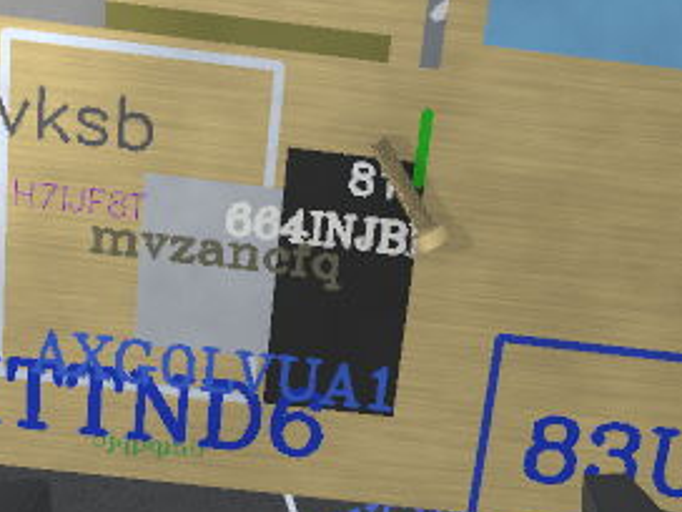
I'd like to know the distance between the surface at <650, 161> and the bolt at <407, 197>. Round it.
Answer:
4 inches
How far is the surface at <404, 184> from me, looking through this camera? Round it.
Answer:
16 inches
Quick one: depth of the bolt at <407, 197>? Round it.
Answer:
16 inches
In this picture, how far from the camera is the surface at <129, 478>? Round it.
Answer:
18 inches
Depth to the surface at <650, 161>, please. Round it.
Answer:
16 inches
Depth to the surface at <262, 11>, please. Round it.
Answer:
16 inches
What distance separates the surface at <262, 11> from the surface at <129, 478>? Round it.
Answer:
8 inches
